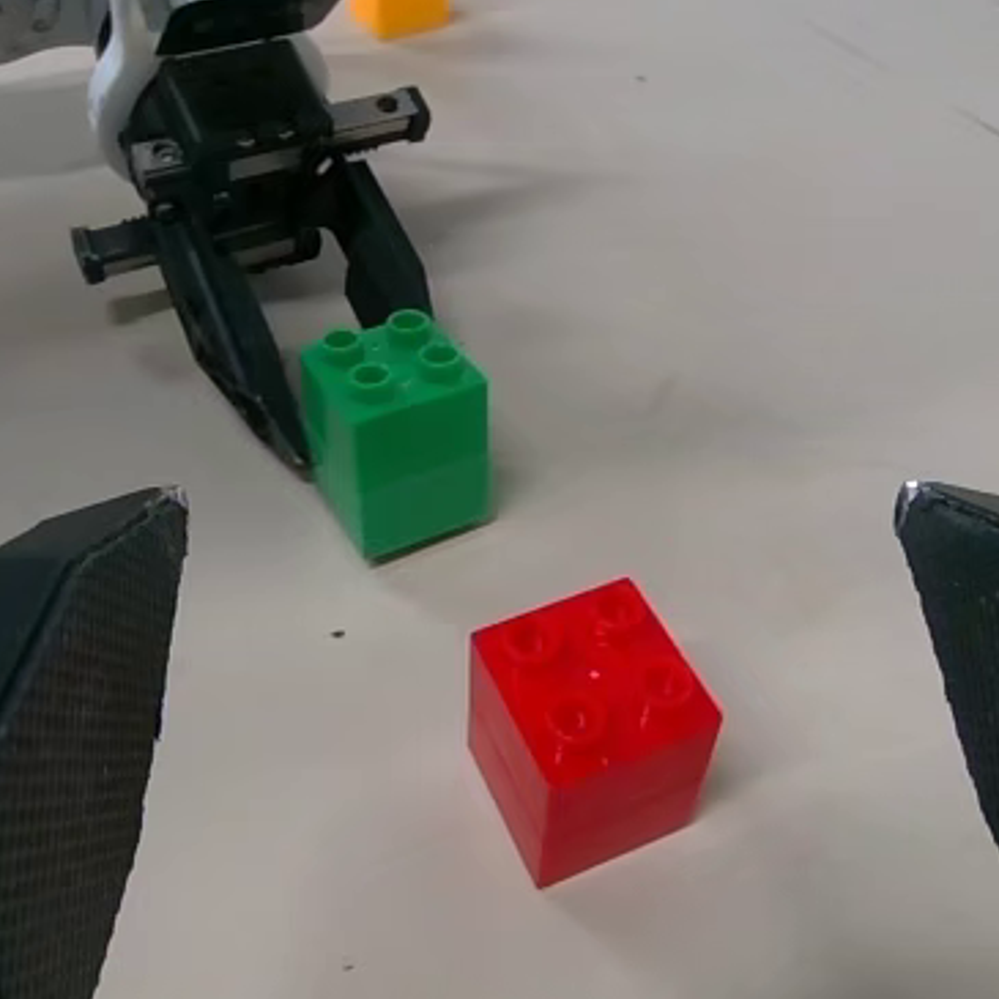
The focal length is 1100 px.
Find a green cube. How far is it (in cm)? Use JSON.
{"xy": [395, 406], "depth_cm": 20.2}
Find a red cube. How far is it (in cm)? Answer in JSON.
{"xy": [592, 718], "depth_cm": 15.4}
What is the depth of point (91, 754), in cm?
7.5
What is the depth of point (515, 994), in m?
0.16
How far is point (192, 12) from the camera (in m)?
0.22
